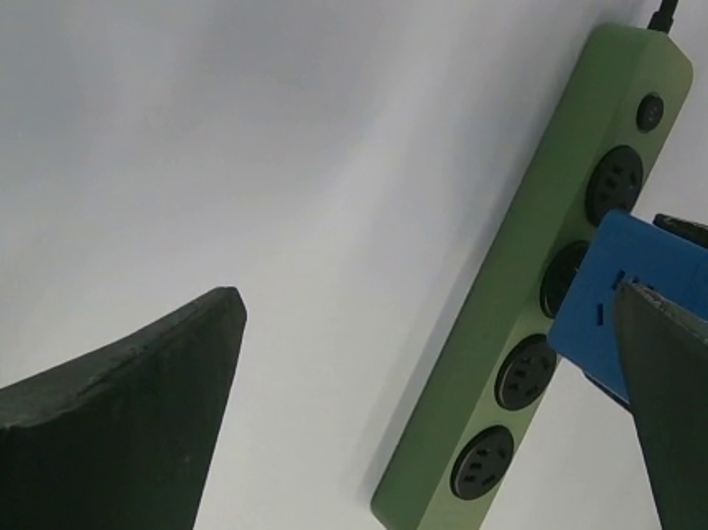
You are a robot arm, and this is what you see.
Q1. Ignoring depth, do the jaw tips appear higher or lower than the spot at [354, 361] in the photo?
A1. higher

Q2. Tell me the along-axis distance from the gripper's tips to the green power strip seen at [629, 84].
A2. 12.0 cm

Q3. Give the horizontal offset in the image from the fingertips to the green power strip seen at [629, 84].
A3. 8.1 cm right

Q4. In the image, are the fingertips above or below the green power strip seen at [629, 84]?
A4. below

